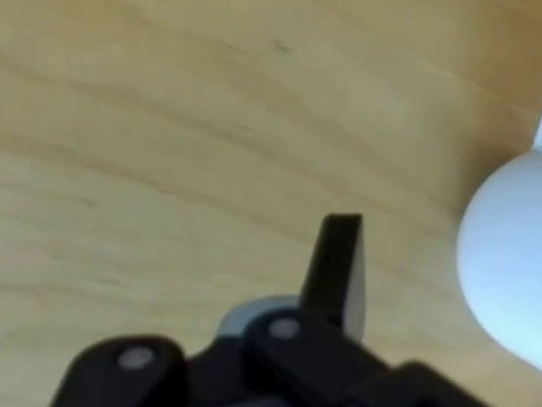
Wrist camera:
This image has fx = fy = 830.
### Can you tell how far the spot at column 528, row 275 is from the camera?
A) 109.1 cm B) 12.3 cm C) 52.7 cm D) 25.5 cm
D

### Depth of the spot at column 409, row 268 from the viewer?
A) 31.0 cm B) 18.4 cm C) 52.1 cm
A

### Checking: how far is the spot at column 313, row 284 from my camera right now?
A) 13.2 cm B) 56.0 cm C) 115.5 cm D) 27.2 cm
A

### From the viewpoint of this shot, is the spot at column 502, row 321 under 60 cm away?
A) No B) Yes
B

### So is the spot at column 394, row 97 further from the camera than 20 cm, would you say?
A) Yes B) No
A

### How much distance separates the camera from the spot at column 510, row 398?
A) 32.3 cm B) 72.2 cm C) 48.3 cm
A

